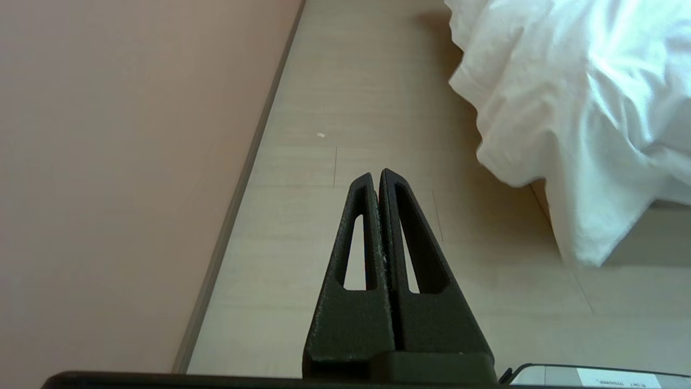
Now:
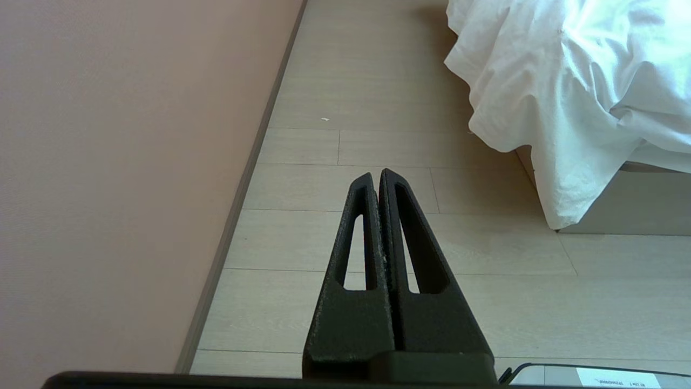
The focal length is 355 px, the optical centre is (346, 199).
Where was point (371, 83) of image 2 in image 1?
[371, 95]
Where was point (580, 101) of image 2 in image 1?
[607, 138]
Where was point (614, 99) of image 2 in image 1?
[647, 136]
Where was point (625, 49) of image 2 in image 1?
[661, 82]
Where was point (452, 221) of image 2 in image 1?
[457, 250]
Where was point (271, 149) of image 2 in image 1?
[263, 169]
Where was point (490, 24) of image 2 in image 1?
[500, 44]
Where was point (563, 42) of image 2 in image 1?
[589, 72]
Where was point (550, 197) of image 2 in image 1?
[568, 239]
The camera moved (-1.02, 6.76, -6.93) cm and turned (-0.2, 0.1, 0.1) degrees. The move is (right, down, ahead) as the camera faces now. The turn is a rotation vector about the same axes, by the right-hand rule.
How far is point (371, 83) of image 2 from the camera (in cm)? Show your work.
Same point in image 1: (371, 95)
Lens distortion: small
With the camera's turn undone = (371, 95) rotated by (0.2, -0.1, -0.1) degrees = (370, 94)
Shift in y = 94 - 83 = 11 px
Pixels from centre = 94 - 199 = -105 px
Depth = (focal length * move down - pixels from centre * move ahead) / shift = (355 * 6.76 - (-105) * (-6.93)) / 11 = (2399.8 - 727.65) / 11 = 1672.15 / 11 = 152.0 cm
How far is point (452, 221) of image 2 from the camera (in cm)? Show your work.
Same point in image 1: (457, 250)
Lens distortion: small
With the camera's turn undone = (457, 250) rotated by (0.2, -0.1, -0.1) degrees = (456, 249)
Shift in y = 249 - 221 = 28 px
Pixels from centre = 249 - 199 = 50 px
Depth = (focal length * move down - pixels from centre * move ahead) / shift = (355 * 6.76 - 50 * (-6.93)) / 28 = (2399.8 - (-346.5)) / 28 = 2746.3 / 28 = 98.1 cm
